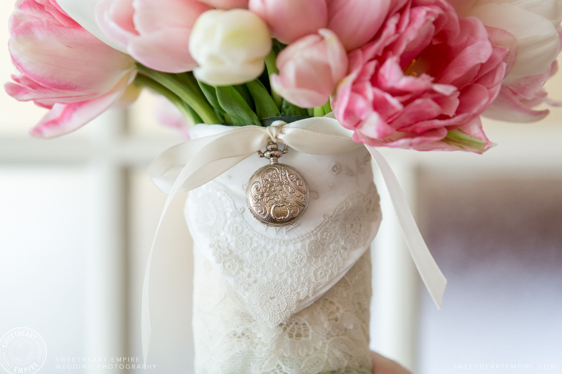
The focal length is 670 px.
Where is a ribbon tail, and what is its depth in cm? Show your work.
Location: (147, 280)
Edge pixels: (145, 363), (184, 168)
Span in pixels = √((184 - 145)² + (363 - 168)²) = 199 px
True span ≈ 10.6 cm
Depth = focal length · true span / span in pixels = 670 · 10.6 / 199 = 35.7 cm
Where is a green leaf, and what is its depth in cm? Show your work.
Location: (182, 92)
Edge pixels: (137, 62), (219, 119)
Span in pixels = √((219 - 137)² + (119 - 62)²) = 100 px
True span ≈ 5.5 cm
Depth = focal length · true span / span in pixels = 670 · 5.5 / 100 = 36.9 cm
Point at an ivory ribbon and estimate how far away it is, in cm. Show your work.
Location: (246, 144)
Edge pixels: (152, 164), (406, 202)
Span in pixels = √((406 - 152)² + (202 - 164)²) = 257 px
True span ≈ 13.1 cm
Depth = focal length · true span / span in pixels = 670 · 13.1 / 257 = 34.2 cm
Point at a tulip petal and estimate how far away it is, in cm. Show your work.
Location: (65, 57)
Edge pixels: (9, 40), (127, 73)
Span in pixels = √((127 - 9)² + (73 - 40)²) = 123 px
True span ≈ 6.0 cm
Depth = focal length · true span / span in pixels = 670 · 6.0 / 123 = 32.7 cm
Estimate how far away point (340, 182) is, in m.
0.358
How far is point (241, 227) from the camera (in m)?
0.353
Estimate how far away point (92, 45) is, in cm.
33.1
